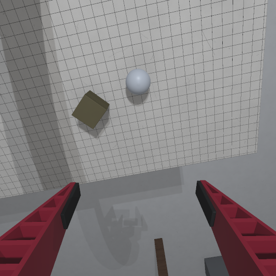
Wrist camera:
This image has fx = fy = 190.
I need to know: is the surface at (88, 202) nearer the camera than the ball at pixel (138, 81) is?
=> nope
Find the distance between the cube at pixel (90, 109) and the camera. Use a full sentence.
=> From where the picture was taken, the cube at pixel (90, 109) is about 31.6 cm away.
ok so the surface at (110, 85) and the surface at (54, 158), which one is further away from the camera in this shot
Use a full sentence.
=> Comparing the surface at (54, 158) and the surface at (110, 85), the more distant object is the surface at (54, 158).
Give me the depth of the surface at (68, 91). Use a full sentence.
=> The depth at the surface at (68, 91) is 34.5 cm.
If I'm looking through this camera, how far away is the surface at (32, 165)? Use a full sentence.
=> The surface at (32, 165) appears at a camera distance of 40.7 cm.
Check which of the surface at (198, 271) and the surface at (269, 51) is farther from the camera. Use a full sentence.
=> Between the surface at (198, 271) and the surface at (269, 51), the object deeper in the scene is the surface at (198, 271).
